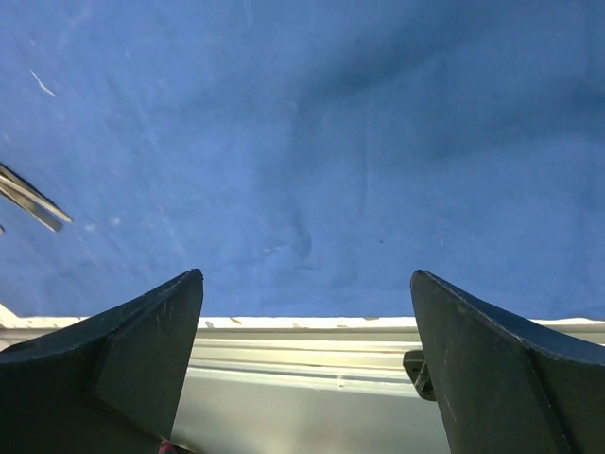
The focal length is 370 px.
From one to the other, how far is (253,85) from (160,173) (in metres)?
0.106

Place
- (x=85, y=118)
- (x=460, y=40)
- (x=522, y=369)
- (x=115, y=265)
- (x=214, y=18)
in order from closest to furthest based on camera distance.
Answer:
(x=522, y=369) < (x=460, y=40) < (x=214, y=18) < (x=85, y=118) < (x=115, y=265)

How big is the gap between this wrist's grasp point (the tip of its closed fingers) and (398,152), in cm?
8.6

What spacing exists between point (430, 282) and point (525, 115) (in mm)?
91

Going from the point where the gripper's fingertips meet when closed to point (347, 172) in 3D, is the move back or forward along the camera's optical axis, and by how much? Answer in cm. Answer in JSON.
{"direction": "forward", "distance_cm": 6.0}

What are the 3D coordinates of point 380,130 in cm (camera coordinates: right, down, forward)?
(3.5, -5.1, 18.5)

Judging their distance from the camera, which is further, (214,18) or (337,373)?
(337,373)

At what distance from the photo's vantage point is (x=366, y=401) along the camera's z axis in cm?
40.8

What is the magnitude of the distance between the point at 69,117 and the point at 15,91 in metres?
0.038

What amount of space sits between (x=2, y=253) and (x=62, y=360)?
0.490 metres

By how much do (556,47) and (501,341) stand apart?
0.403ft

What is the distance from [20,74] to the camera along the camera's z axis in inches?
8.83

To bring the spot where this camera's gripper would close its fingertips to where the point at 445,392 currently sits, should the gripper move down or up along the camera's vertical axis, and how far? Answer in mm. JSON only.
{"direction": "down", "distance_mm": 31}

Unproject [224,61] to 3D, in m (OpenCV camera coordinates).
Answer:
(-0.042, -0.083, 0.180)

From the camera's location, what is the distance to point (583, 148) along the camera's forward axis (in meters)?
0.160

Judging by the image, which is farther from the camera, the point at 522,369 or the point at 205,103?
the point at 205,103

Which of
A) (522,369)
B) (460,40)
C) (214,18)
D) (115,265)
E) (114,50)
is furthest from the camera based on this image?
(115,265)

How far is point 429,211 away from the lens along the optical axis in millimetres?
211

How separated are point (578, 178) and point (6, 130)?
1.183ft

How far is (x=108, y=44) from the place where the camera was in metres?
0.193

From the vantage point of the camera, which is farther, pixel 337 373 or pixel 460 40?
pixel 337 373

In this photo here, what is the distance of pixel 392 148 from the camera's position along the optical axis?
0.191m

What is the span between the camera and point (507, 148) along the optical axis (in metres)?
0.172

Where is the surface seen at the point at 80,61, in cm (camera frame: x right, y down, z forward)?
(-12.8, -9.6, 20.4)

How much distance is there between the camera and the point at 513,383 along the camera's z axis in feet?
0.245

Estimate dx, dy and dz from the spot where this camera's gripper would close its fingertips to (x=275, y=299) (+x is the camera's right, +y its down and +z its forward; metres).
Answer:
(-0.028, 0.039, 0.171)

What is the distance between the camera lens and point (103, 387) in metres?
0.078
